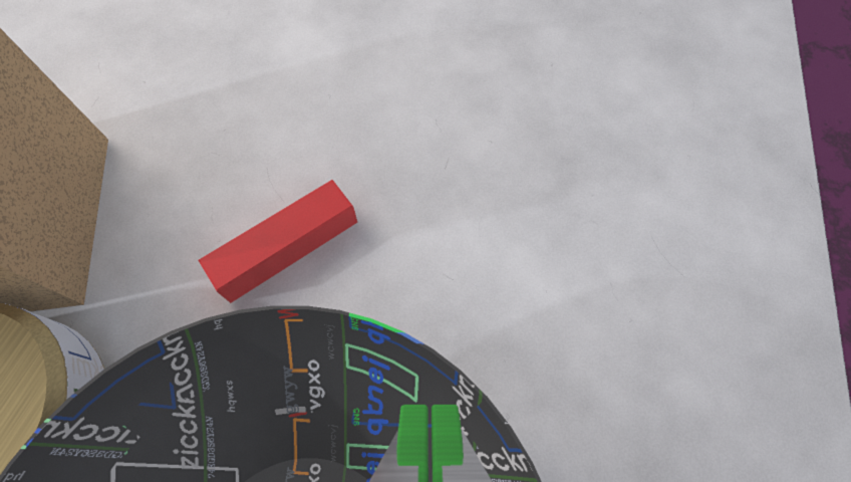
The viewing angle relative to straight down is 24 deg.
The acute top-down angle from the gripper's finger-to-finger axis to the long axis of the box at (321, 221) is 36 deg.
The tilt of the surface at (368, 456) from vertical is 47 deg.
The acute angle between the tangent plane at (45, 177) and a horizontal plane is 90 deg.
